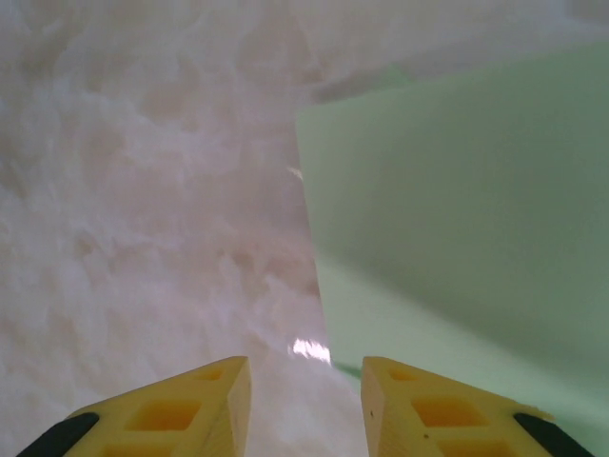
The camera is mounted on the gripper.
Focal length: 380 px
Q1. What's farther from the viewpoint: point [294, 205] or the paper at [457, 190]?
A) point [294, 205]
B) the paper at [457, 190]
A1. A) point [294, 205]

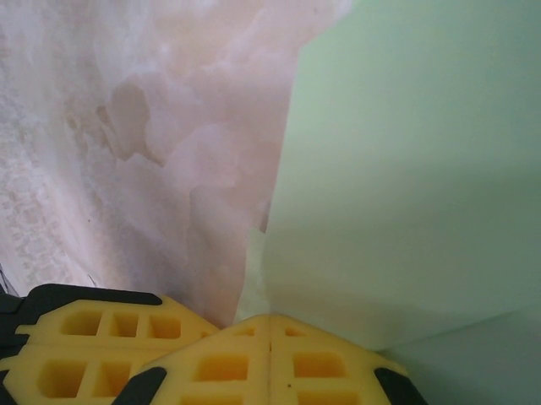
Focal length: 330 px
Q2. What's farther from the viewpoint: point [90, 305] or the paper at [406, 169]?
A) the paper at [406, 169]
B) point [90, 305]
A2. B) point [90, 305]

